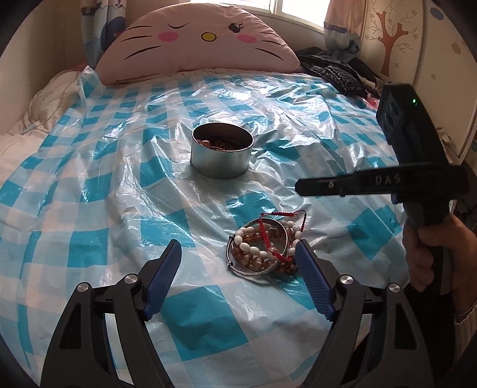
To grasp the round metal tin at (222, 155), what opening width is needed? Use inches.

3.5 in

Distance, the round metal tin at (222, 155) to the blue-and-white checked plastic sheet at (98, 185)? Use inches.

7.9 in

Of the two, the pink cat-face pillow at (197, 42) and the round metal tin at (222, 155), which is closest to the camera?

the round metal tin

